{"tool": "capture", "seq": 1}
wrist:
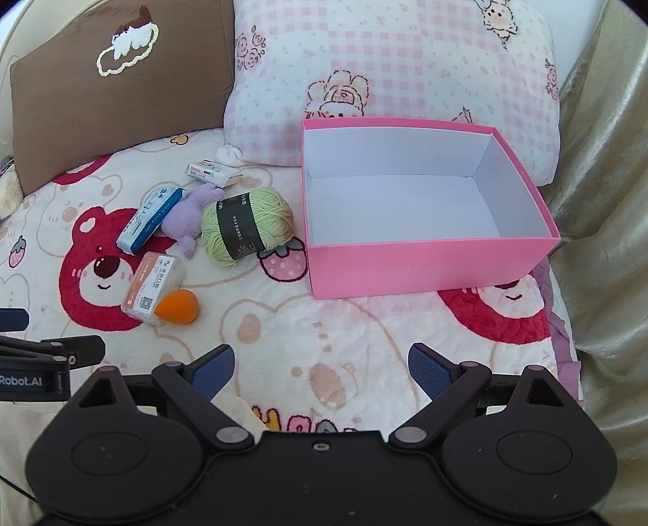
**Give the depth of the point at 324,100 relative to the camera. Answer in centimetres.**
roughly 39 cm

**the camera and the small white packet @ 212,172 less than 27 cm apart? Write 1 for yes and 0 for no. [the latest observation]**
0

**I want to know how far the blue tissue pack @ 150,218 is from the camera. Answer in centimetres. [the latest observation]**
roughly 36 cm

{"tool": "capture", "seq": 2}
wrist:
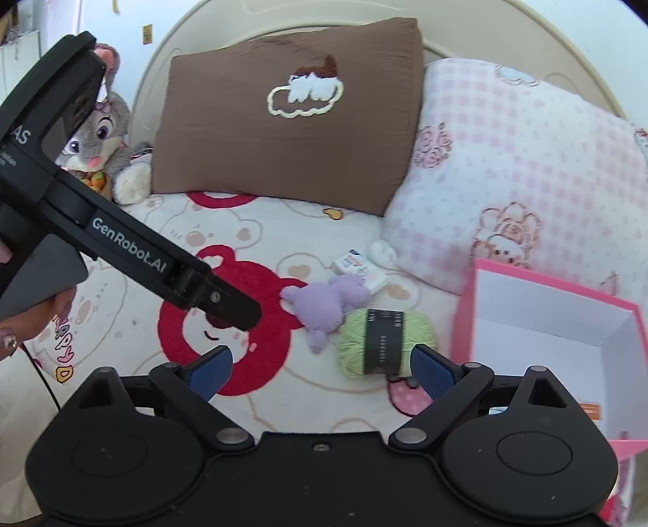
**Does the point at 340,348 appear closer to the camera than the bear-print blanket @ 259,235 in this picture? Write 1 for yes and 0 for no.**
1

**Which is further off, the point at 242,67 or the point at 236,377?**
the point at 242,67

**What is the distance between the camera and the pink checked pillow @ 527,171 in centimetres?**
roughly 34 cm

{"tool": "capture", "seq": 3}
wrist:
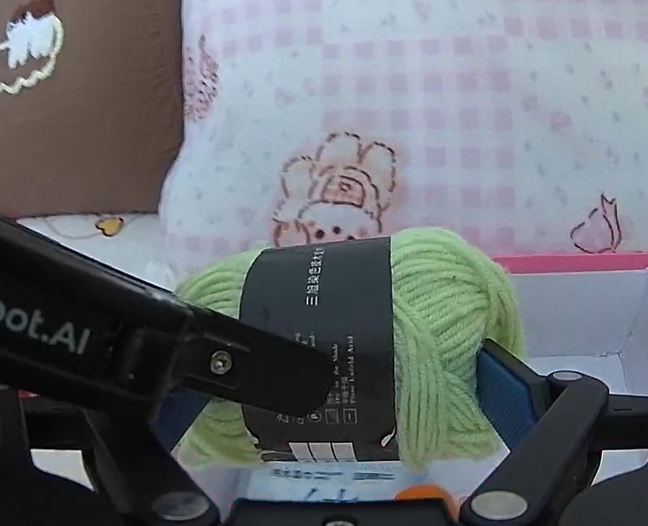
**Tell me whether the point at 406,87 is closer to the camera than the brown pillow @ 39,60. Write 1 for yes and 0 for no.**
1

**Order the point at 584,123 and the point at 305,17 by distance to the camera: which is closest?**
the point at 584,123

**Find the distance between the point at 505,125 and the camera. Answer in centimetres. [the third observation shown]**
roughly 37 cm

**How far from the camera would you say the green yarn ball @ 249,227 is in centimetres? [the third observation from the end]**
roughly 33 cm

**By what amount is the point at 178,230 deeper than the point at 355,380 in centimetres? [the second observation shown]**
roughly 21 cm

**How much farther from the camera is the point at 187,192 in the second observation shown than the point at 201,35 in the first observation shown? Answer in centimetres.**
30 cm

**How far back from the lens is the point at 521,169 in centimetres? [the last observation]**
roughly 37 cm

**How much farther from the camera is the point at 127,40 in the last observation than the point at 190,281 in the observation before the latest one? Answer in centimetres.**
35 cm

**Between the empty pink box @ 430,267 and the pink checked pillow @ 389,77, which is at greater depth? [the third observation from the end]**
the pink checked pillow

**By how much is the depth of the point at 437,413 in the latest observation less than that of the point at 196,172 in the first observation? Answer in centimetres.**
29 cm

